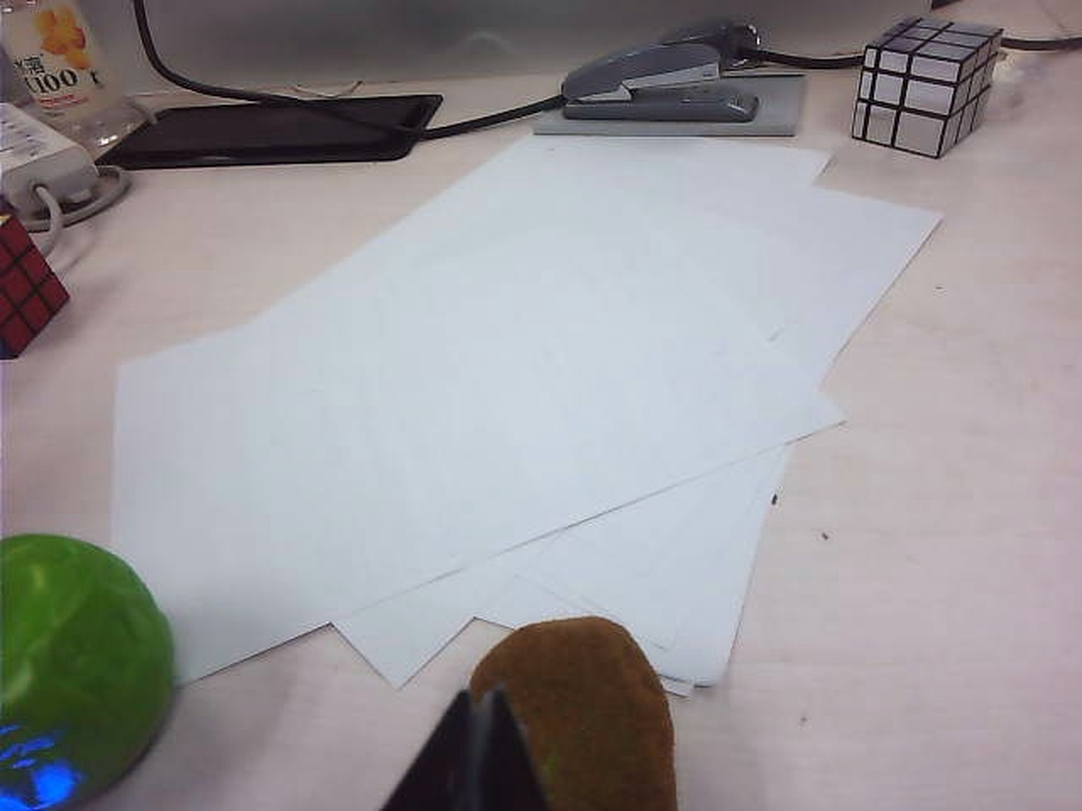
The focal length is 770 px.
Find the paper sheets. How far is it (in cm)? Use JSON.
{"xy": [509, 389], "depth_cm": 35.8}
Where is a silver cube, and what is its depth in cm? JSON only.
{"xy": [928, 81], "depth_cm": 44.0}
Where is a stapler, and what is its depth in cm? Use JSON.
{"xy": [668, 81], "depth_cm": 52.3}
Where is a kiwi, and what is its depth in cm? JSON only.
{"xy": [584, 693], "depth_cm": 19.5}
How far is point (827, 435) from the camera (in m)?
0.31
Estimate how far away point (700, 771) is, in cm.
22.5
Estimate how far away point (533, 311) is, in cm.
39.9
